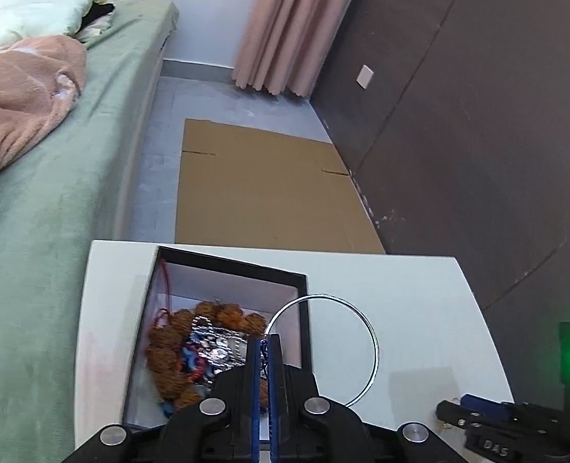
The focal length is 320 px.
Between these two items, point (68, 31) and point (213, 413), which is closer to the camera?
point (213, 413)

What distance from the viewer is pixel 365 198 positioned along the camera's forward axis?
4.001 feet

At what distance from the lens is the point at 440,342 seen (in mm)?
303

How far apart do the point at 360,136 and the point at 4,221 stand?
1.263 m

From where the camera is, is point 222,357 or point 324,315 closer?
point 222,357

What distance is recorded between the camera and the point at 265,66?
1.417m

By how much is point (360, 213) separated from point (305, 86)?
835mm

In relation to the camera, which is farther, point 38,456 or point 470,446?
point 470,446

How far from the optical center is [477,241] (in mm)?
732

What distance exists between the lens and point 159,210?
0.874 metres

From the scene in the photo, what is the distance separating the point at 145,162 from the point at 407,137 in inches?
35.10

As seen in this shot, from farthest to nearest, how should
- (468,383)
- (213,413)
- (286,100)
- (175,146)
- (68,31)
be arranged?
(286,100), (175,146), (68,31), (468,383), (213,413)

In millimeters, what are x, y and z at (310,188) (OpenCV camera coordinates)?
(94, -158, 1171)

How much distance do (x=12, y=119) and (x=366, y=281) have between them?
47.2 cm

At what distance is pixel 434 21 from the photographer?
0.842m

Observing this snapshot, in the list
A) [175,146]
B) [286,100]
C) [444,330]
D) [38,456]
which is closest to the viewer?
[38,456]

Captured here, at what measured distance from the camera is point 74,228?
0.252m

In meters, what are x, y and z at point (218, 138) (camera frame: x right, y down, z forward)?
(-0.255, -0.371, 1.205)

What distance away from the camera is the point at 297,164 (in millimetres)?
1254

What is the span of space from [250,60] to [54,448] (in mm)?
1571

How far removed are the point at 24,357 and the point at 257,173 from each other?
40.11 inches

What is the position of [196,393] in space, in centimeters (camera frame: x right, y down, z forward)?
(-5.2, 9.6, 16.7)

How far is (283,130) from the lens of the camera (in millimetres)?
1414
